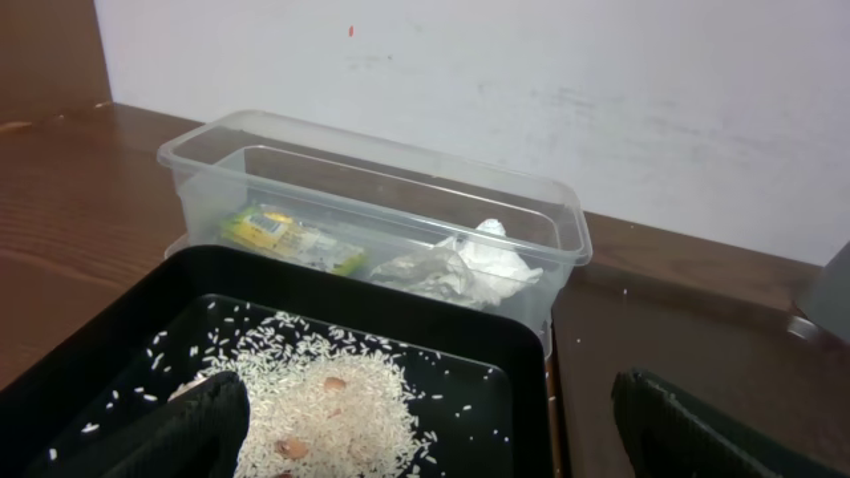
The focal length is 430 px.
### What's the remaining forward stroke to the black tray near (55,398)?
3.7 in

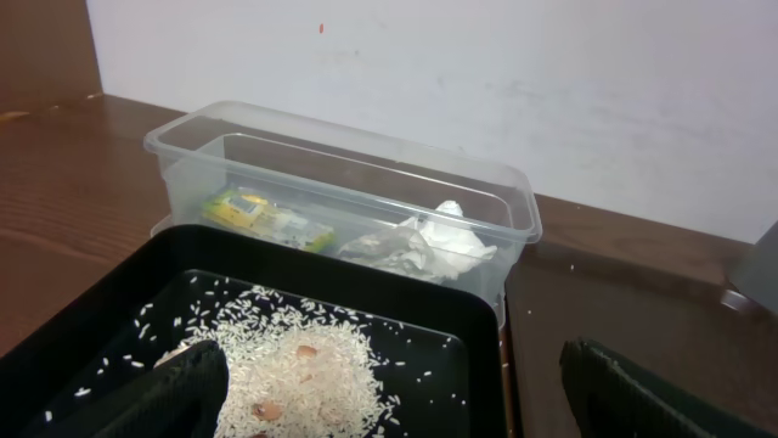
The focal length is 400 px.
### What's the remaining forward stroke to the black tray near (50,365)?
3.7 in

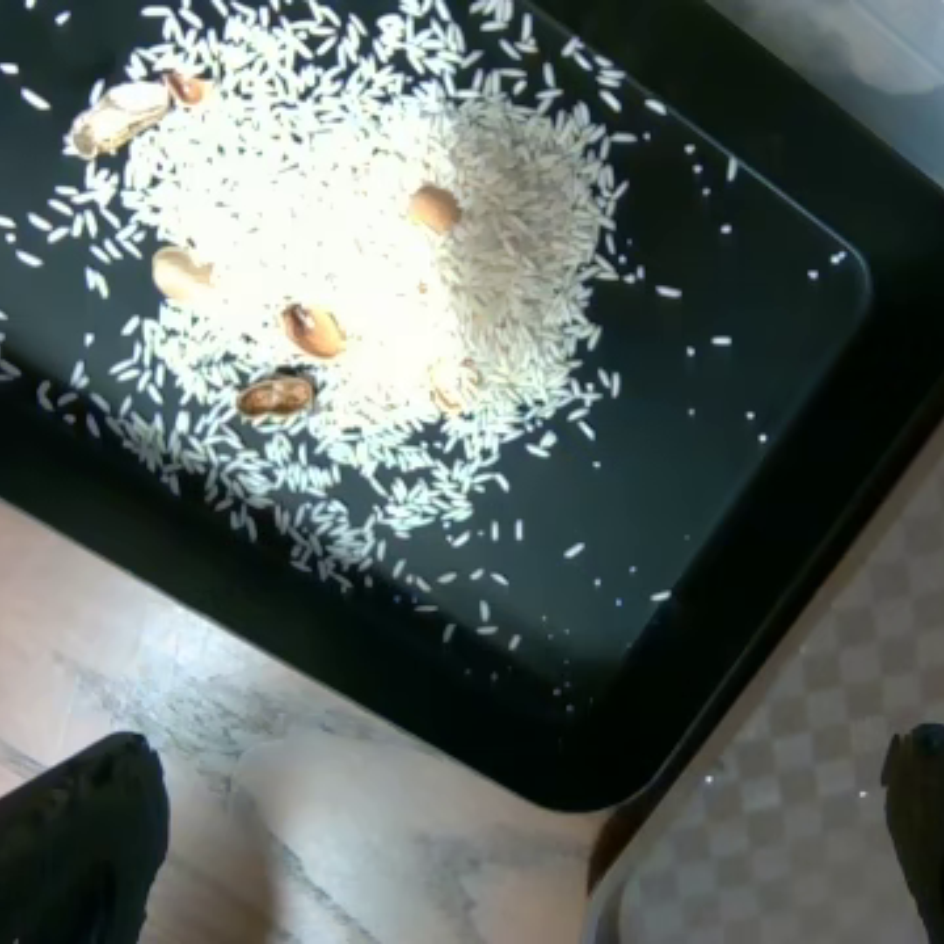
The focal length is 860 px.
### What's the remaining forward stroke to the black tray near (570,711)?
5.2 in

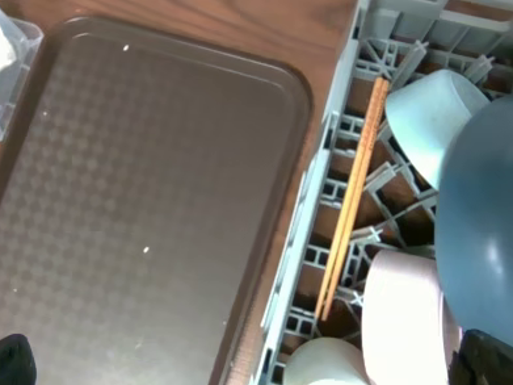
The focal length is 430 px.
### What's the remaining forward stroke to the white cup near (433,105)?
10.0 in

